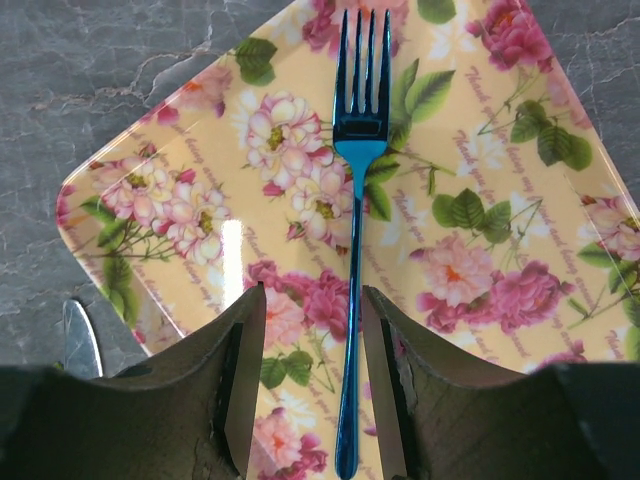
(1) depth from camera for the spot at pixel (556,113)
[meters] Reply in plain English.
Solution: About 0.157 m.
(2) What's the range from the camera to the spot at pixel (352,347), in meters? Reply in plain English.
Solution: It's roughly 0.186 m from the lens.
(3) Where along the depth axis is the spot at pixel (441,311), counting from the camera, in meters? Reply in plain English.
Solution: Close to 0.181 m.
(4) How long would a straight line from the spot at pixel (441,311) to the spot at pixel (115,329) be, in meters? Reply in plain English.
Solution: Estimated: 0.164 m.
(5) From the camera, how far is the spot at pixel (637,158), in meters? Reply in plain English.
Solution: It's about 0.168 m away.
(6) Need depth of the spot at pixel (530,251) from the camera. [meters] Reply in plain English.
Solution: Roughly 0.174 m from the viewpoint.
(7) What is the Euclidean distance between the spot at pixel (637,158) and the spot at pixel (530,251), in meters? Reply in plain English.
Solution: My estimate is 0.059 m.
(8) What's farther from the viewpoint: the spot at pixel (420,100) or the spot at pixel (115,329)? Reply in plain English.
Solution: That's the spot at pixel (115,329).
